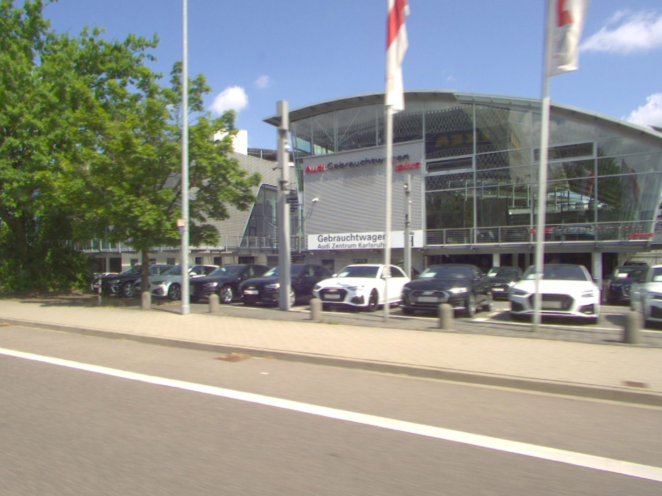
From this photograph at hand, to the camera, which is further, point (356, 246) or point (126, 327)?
point (356, 246)

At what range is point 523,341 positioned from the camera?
25.4 feet

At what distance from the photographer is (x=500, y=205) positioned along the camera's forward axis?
198ft

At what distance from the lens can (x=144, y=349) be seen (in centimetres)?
813

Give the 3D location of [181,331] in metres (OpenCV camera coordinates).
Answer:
(-3.10, 1.67, 9.27)

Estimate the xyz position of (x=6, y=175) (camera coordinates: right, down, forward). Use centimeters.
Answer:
(-1075, -231, 1458)

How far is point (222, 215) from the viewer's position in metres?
16.2

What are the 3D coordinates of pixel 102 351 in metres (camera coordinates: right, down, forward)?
(-4.04, 1.76, 7.78)

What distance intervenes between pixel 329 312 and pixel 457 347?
598 cm

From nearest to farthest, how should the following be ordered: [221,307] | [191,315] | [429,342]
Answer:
[429,342]
[191,315]
[221,307]

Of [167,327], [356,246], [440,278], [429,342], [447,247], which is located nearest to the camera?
[429,342]

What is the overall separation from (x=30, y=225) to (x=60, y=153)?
15.4 ft

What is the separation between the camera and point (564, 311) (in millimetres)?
10356

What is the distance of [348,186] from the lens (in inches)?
1233

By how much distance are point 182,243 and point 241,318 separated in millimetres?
2517

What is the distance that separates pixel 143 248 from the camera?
43.2 ft

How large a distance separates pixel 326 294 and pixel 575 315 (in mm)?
6076

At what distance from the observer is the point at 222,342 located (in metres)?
8.27

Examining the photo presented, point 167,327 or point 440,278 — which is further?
point 440,278

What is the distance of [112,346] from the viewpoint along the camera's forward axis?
8.28 metres

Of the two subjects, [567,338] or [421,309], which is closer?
[567,338]

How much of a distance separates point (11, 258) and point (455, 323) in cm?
1870

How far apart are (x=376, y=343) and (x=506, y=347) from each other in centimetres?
205
